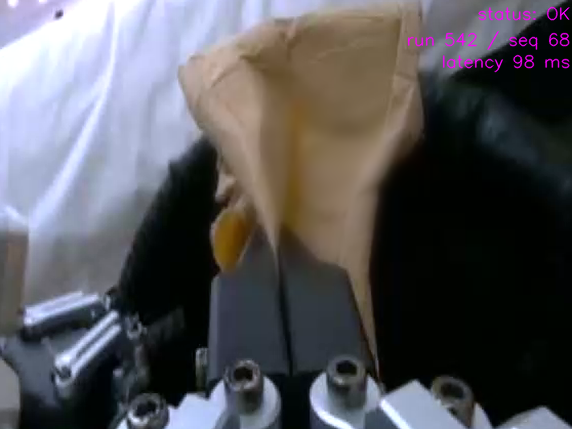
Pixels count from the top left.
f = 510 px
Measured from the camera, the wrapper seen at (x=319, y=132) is 6 inches away.
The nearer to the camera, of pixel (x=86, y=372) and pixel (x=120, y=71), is pixel (x=86, y=372).
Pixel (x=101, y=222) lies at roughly 23 inches from the camera.
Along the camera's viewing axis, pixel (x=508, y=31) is 25 inches out.
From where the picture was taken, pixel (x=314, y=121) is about 6 inches away.
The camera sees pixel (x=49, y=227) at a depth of 23 inches.
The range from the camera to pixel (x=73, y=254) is 24 inches.
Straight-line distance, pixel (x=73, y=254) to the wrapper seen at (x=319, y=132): 21 inches.
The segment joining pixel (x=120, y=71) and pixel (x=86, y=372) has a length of 16 inches.
